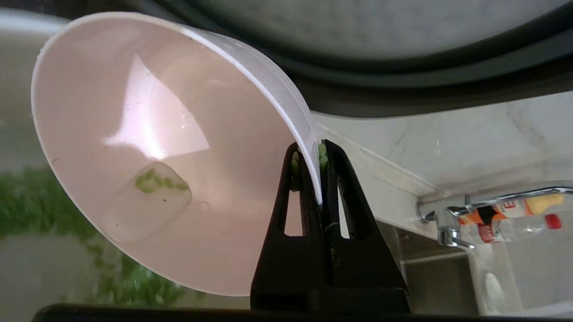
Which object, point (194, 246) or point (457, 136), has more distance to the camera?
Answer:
Point (457, 136), by depth.
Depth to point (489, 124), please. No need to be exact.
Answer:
Looks like 40 centimeters.
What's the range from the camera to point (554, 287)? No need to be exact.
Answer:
68 centimeters from the camera.
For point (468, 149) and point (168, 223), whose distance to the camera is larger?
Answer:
The more distant is point (468, 149).
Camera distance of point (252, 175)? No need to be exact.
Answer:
Depth: 19 centimeters.
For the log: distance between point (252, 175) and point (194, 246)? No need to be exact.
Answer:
They're about 6 centimeters apart.
